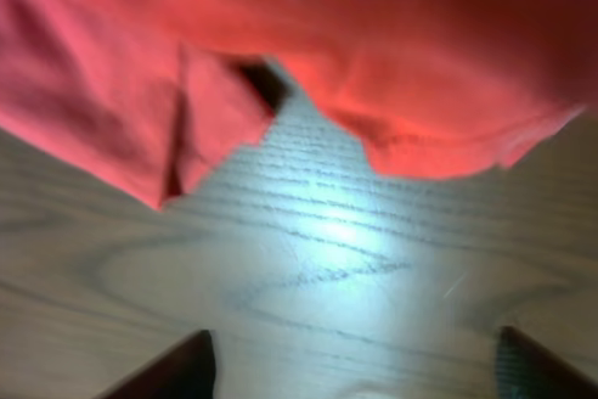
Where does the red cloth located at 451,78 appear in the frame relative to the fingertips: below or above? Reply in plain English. The red cloth located at 451,78 appears above the fingertips in the frame.
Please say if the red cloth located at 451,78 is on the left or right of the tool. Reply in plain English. Right, as far as I can tell.
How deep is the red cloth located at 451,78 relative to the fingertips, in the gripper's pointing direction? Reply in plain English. 7.0 cm or so.
